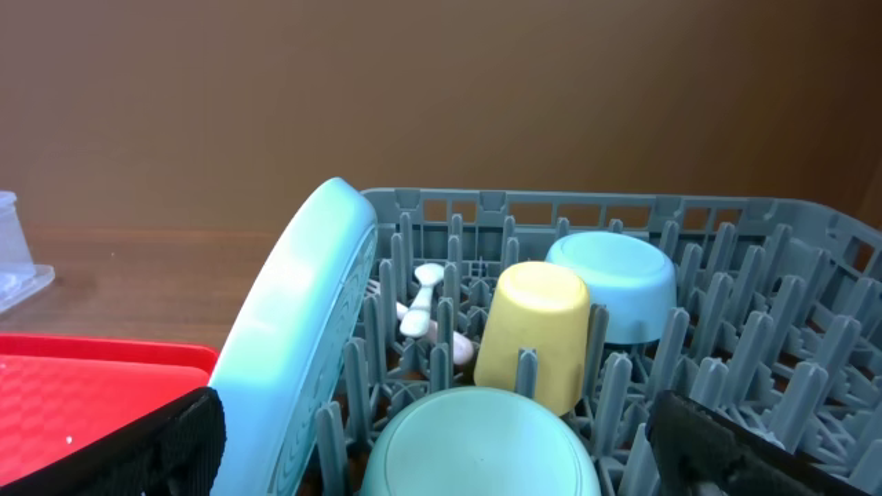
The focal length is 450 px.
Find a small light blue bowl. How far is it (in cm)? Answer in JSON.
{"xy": [476, 441], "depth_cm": 19.1}
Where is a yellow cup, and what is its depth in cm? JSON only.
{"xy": [538, 318], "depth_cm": 25.8}
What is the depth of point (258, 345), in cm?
12.6
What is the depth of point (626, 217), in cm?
48.8
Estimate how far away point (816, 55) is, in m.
0.516
